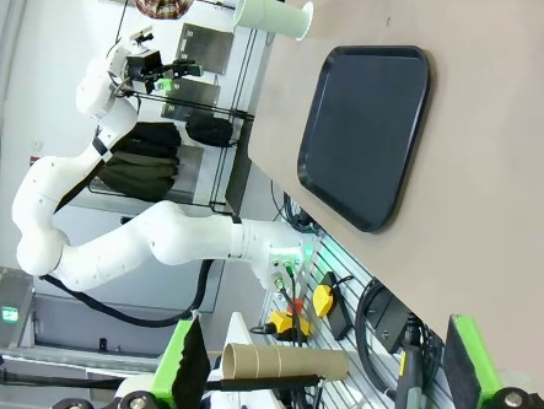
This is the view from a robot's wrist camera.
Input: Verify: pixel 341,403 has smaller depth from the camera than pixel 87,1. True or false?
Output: true
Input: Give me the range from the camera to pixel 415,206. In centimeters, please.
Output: 52.6 centimeters
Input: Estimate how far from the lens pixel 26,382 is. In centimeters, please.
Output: 61.5 centimeters
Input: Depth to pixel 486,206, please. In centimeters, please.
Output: 41.5 centimeters
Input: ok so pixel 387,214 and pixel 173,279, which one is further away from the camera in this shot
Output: pixel 173,279
